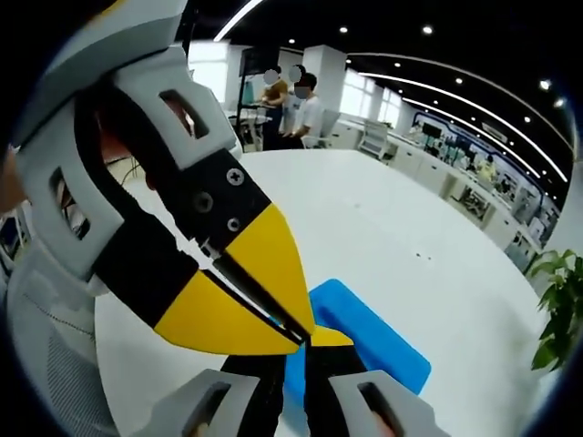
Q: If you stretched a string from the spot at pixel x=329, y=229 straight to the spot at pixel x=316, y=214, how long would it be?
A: About 0.055 m, straight-line.
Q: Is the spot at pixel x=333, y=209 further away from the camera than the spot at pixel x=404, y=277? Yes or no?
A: yes
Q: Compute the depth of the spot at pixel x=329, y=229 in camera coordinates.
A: About 0.380 m.
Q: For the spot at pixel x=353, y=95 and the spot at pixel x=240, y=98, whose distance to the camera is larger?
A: Probably the spot at pixel x=353, y=95.
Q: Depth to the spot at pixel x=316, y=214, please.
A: About 0.417 m from the camera.
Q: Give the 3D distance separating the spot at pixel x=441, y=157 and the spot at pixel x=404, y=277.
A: I get 4.798 m.
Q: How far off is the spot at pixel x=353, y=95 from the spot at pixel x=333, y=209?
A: Roughly 4.752 m in a straight line.
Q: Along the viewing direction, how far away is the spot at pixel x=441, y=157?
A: It's roughly 3.305 m from the lens.
